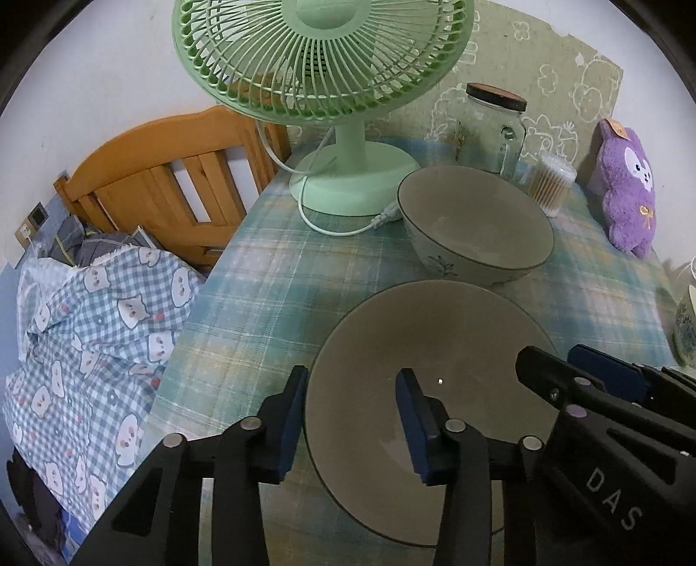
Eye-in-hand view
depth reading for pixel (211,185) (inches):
18.2
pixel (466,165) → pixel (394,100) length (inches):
5.6
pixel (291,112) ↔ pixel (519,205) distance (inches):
7.9
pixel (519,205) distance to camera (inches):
7.3
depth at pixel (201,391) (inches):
6.9
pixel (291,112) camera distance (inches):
6.4
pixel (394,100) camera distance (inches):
6.6
